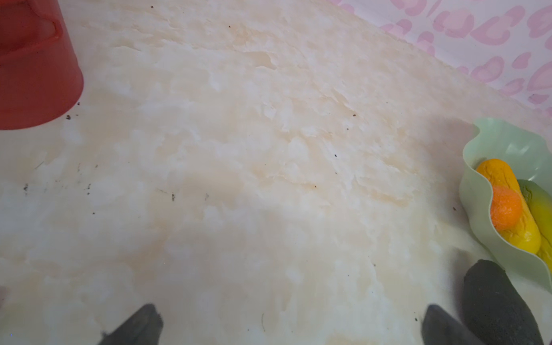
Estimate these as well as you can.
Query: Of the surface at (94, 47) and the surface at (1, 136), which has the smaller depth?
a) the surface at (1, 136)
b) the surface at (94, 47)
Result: a
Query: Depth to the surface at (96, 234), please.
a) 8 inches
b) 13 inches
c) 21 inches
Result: a
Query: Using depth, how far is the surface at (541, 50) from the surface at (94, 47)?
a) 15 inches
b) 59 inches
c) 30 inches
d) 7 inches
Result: c
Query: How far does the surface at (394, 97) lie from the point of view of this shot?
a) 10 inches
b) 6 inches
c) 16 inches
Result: c
